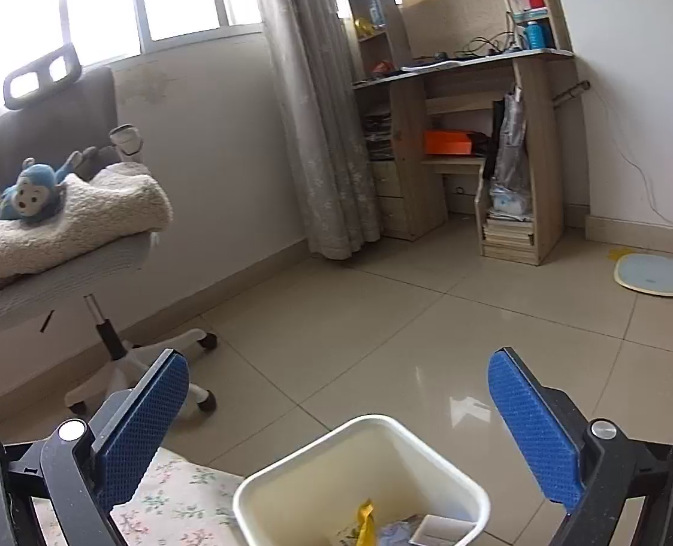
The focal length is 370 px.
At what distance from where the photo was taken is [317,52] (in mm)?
1212

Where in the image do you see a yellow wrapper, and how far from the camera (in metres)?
(363, 543), 0.406 metres

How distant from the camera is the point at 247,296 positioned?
1.498 meters

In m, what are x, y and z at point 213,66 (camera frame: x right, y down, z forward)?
(-0.507, -0.831, 1.275)

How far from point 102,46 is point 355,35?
120.5 centimetres

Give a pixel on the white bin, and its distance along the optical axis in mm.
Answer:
(281,495), 400 mm

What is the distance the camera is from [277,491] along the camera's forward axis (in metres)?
0.398

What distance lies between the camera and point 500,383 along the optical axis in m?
0.102

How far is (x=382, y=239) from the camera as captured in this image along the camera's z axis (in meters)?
1.692

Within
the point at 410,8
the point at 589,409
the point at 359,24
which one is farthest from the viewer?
the point at 359,24

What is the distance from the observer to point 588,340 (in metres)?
0.763

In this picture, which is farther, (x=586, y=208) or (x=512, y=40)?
(x=586, y=208)

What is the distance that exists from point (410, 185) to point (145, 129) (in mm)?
1104

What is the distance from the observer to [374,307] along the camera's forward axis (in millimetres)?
1197

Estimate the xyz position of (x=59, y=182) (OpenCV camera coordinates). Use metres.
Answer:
(-0.666, -0.205, 0.685)

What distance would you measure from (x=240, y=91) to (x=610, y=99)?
1.424 meters

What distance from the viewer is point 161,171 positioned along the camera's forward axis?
1256 mm

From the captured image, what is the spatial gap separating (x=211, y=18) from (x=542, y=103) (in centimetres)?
134.8

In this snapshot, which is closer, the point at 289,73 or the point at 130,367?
the point at 130,367
